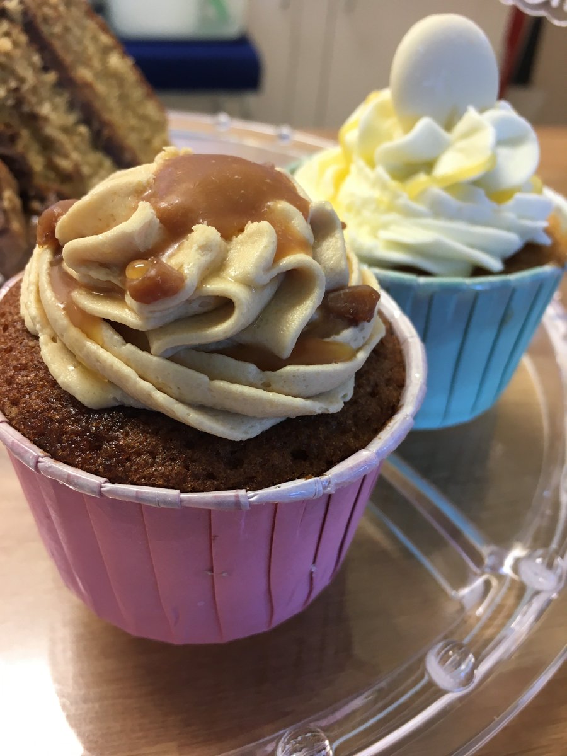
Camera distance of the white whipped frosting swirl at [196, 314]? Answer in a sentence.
It's 16.4 cm away.
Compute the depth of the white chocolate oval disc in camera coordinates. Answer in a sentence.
The white chocolate oval disc sits about 23.1 cm away.
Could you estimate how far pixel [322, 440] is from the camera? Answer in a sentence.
It's about 16.9 cm away.
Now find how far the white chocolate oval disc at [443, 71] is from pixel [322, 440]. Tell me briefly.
roughly 10.3 cm
